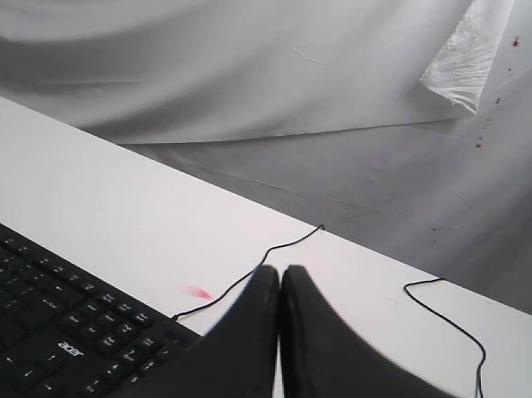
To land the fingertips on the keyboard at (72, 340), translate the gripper 157 mm to the left, 154 mm down and 189 mm forward.
